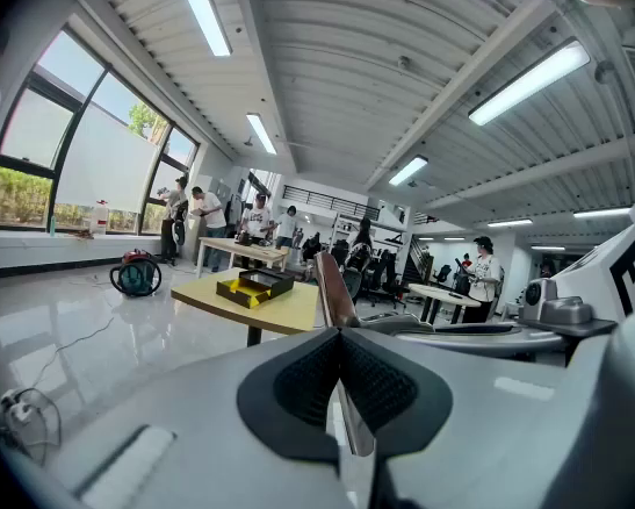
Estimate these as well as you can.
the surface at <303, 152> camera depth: 909cm
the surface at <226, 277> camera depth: 249cm
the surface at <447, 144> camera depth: 481cm
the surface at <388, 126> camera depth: 517cm
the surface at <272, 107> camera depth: 510cm
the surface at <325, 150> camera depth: 814cm
